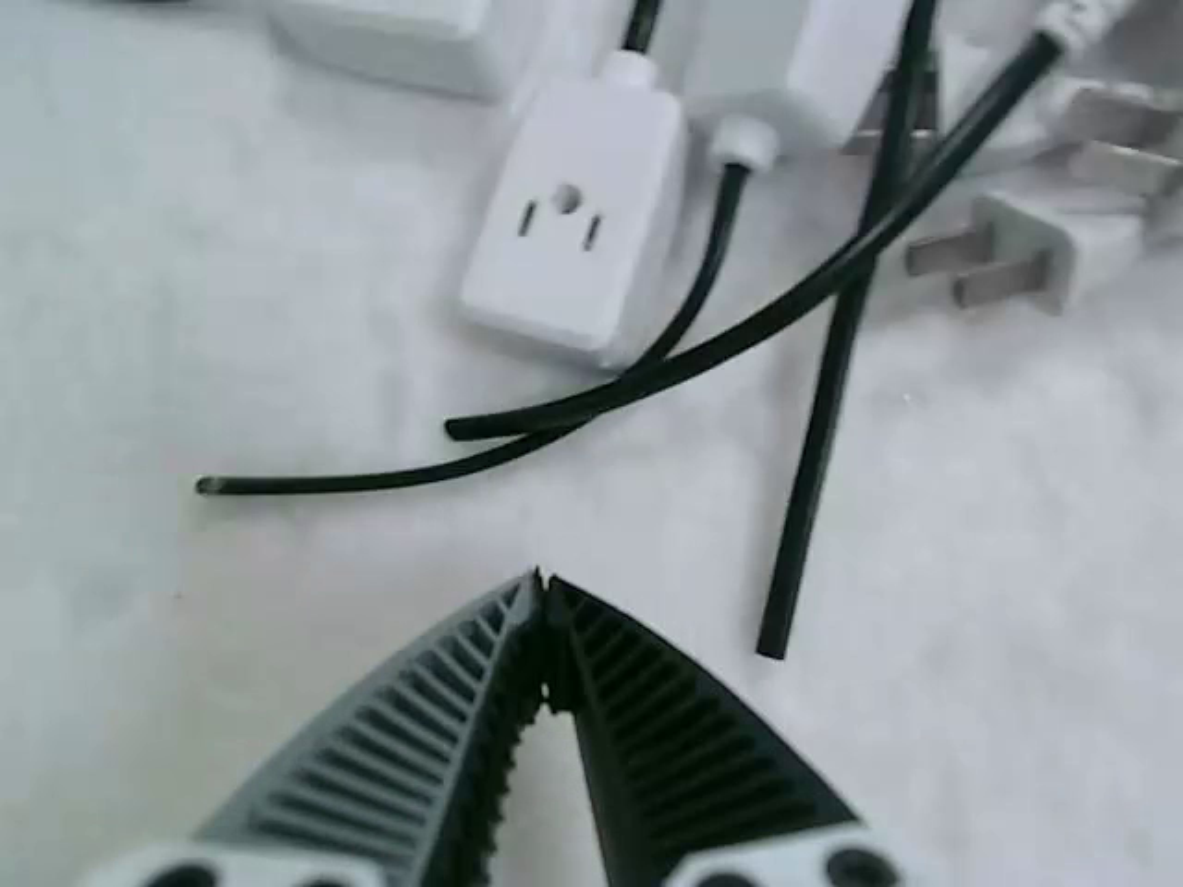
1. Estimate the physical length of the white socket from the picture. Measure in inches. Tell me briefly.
1.9 in, roughly.
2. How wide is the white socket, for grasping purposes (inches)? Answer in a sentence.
It measures about 1.1 in.
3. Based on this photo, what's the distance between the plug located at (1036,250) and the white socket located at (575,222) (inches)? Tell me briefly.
Best guess: 2.5 in.
